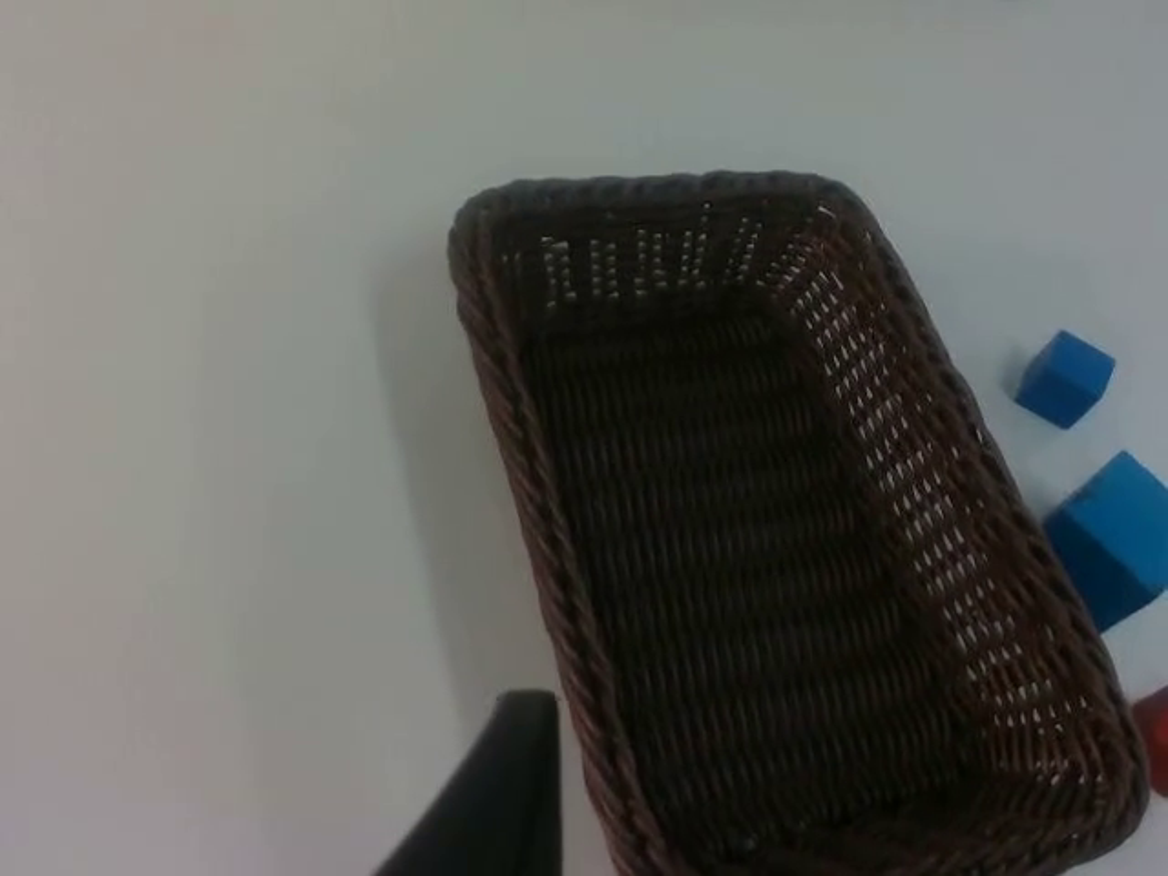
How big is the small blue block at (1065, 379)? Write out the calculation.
Physical span ~ 4.0 cm
Edge pixels: (1043, 418), (1087, 342)
Span in the image = sqrt((1087 - 1043)**2 + (418 - 342)**2) = 88 px
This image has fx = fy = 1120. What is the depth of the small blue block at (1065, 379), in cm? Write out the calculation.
Distance = focal length * physical span / span in the image = 1120 * 4.0 / 88 = 50.9 cm
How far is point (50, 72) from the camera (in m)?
0.517
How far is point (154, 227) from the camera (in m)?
0.483
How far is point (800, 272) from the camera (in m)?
0.518
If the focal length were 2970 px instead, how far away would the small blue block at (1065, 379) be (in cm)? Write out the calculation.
Distance = focal length * physical span / span in the image = 2970 * 4.0 / 88 = 135.0 cm
